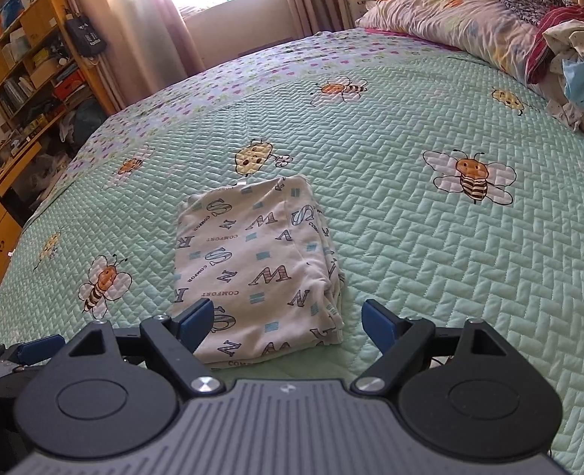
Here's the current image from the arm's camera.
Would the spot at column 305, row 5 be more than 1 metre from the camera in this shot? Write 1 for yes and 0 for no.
1

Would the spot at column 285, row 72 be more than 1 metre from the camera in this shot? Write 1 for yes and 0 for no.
0

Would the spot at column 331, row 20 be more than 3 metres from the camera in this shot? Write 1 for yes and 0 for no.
0

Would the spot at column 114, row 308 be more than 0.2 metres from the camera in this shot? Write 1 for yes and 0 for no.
1

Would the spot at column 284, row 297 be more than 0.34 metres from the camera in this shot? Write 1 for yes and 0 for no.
0

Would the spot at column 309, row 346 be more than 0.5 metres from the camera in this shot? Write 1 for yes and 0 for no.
0

